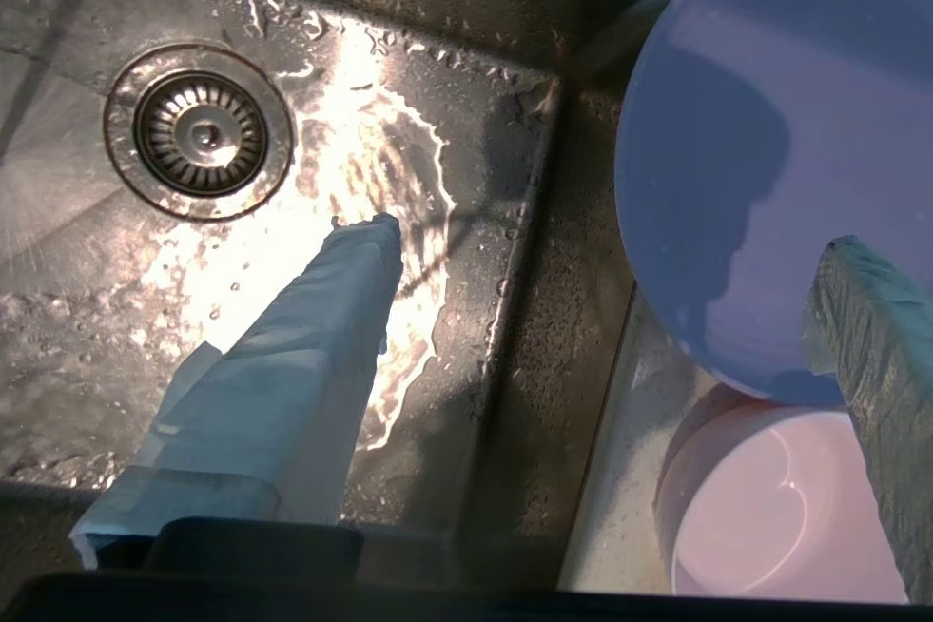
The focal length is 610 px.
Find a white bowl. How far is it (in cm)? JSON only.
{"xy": [769, 528], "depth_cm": 30.1}
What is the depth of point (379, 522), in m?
0.49
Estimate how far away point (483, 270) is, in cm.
49.5
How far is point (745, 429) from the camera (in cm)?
27.2
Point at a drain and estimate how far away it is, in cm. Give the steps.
Position in the image: (199, 133)
Edge pixels: (198, 45), (198, 219)
Apparent size = 219 - 45 = 174 px
Real size ≈ 12.1 cm
Distance from the camera = focal length × real size / apparent size = 610 × 12.1 / 174 = 42.4 cm
